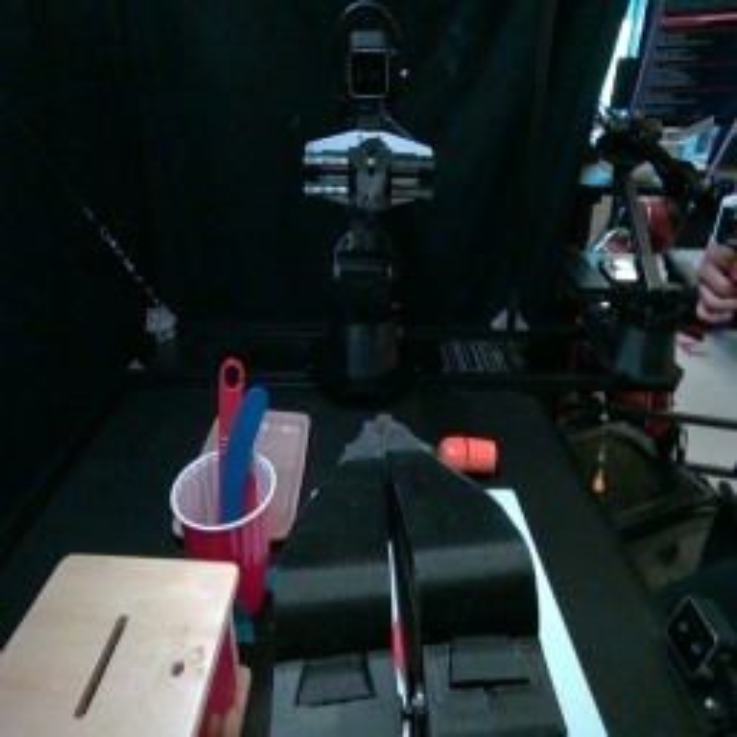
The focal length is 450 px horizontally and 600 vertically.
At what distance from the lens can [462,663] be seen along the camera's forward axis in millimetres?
69

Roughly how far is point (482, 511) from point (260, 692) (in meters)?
0.046

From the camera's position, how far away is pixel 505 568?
73 millimetres

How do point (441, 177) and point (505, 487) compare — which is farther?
point (441, 177)

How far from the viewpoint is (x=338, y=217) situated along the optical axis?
2.932 ft

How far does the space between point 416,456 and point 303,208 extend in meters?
0.831

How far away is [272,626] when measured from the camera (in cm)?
7.0

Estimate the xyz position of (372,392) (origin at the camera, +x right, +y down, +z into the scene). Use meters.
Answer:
(0.007, 0.028, 0.719)

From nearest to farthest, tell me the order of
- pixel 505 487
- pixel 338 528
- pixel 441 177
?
pixel 338 528, pixel 505 487, pixel 441 177

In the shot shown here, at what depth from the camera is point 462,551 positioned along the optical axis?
76mm

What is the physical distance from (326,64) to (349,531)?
0.846 meters

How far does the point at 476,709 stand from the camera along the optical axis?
0.212 feet

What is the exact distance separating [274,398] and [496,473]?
354 mm

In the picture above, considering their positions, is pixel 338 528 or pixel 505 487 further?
pixel 505 487

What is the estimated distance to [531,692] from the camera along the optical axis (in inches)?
2.61

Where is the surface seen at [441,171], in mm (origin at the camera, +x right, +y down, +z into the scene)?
(138, -279, 845)

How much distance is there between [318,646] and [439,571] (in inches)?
0.85

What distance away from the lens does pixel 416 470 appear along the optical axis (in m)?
0.106

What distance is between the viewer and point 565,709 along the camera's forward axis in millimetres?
64

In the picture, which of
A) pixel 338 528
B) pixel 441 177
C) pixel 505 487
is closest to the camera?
pixel 338 528

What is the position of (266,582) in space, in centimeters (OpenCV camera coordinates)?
(-1.7, 2.6, 7.3)
